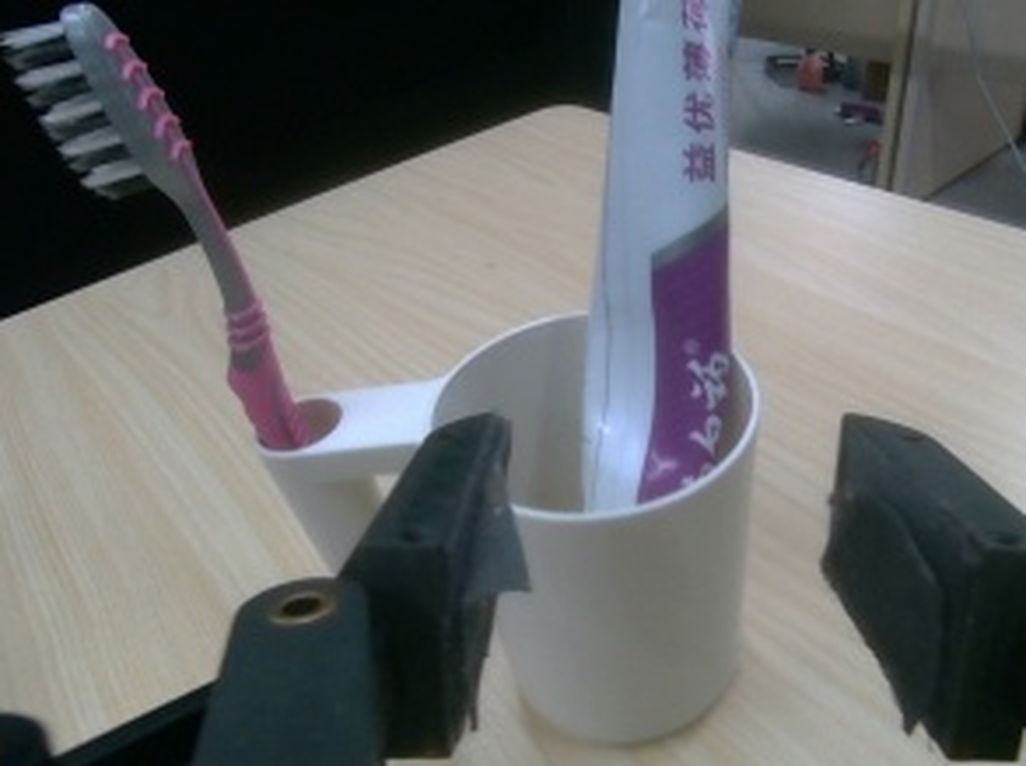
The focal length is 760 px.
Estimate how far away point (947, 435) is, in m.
0.29
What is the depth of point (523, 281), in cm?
41.2
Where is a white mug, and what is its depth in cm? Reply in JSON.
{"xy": [621, 631], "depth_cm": 17.5}
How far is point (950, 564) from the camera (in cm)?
7.2
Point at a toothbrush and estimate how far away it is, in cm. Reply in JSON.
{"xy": [110, 120], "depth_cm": 12.7}
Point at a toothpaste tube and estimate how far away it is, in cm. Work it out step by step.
Pixel: (656, 417)
Edge pixels: (601, 253), (727, 257)
Size in pixels = sqrt((727 - 601)**2 + (257 - 253)**2) = 126 px
Physical size ~ 3.0 cm
Distance from the camera = focal length * physical size / size in pixels = 760 * 3.0 / 126 = 18.1 cm
